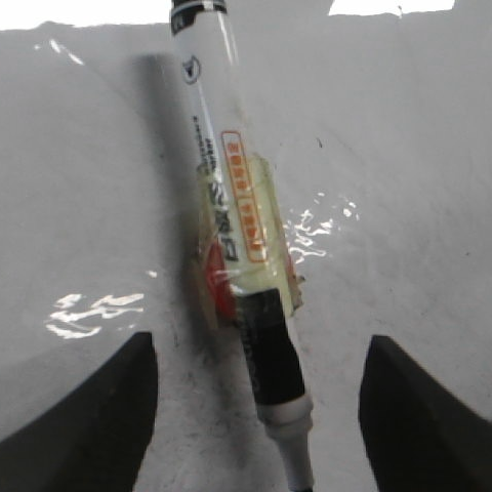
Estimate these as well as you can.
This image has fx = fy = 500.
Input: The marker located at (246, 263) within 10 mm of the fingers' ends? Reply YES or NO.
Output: NO.
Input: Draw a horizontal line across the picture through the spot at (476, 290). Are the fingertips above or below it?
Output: Below.
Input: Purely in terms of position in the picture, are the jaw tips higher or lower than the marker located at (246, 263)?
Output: Lower.
